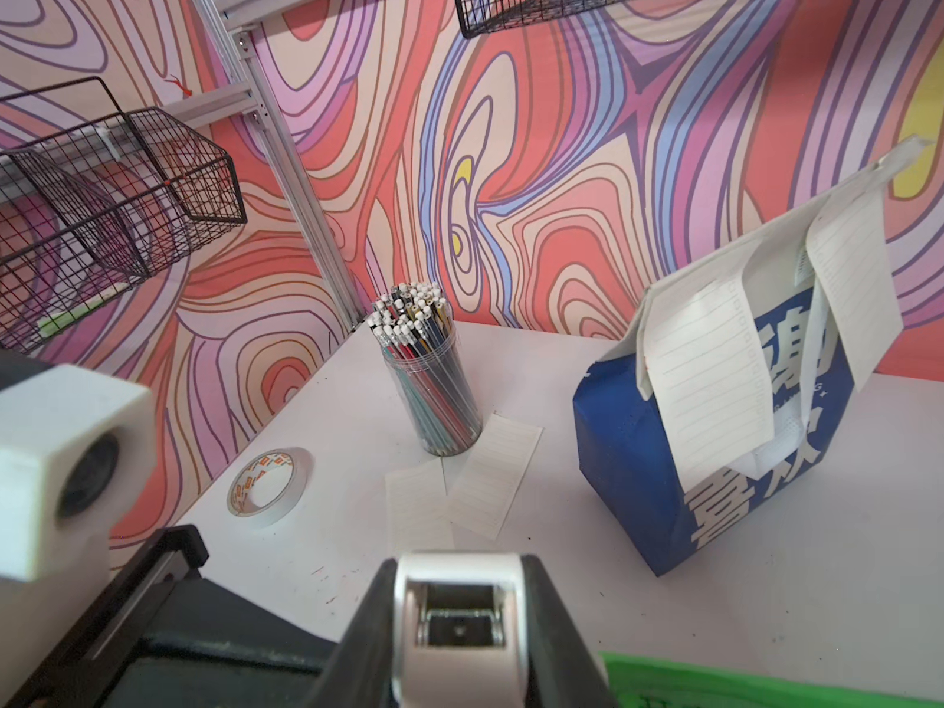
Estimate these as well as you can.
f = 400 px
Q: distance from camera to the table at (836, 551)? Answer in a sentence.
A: It's roughly 13 inches from the lens.
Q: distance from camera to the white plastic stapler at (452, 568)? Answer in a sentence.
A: It's roughly 3 inches from the lens.
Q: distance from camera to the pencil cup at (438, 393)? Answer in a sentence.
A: It's roughly 17 inches from the lens.
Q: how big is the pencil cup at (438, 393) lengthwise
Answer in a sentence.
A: It comes to about 8 inches.
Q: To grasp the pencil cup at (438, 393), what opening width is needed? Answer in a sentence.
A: It's about 3 inches across.
